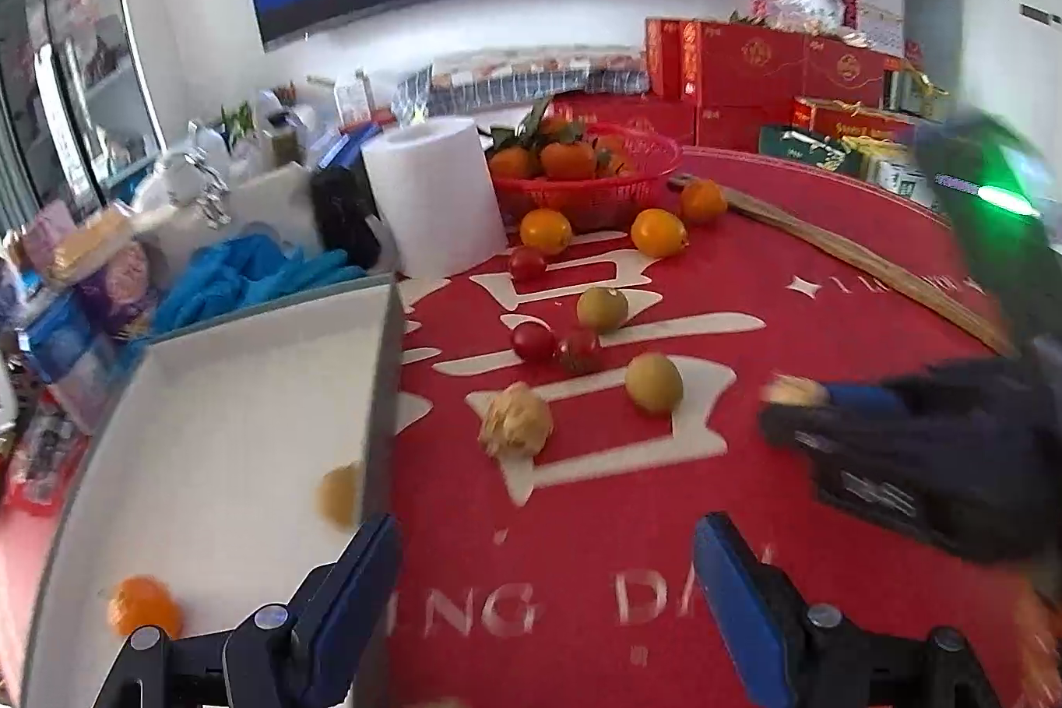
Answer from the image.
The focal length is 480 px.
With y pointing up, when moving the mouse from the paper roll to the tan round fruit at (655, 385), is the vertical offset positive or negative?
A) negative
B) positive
A
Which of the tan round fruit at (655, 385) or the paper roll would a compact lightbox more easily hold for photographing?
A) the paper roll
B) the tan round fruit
B
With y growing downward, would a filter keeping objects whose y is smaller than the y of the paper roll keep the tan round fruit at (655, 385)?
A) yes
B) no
B
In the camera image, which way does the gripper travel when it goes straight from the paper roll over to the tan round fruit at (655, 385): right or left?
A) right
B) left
A
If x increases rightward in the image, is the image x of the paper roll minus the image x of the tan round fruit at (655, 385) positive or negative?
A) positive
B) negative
B
